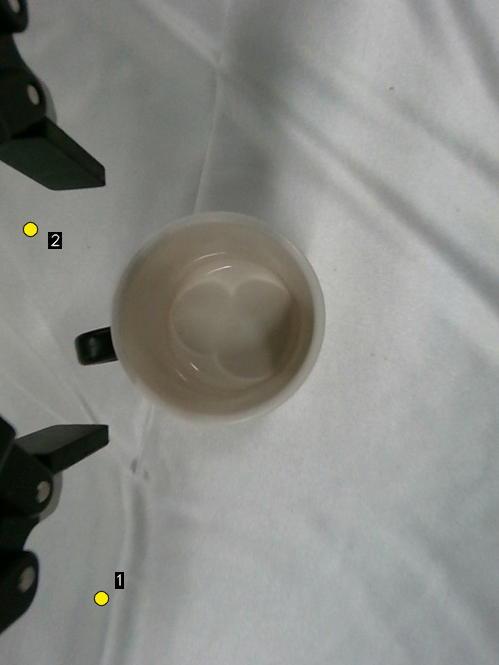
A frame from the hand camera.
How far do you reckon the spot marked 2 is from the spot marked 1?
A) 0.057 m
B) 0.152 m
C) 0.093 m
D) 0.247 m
D
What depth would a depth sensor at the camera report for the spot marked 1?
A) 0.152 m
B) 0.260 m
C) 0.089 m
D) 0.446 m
B
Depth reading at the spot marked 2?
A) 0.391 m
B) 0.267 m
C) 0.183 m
B
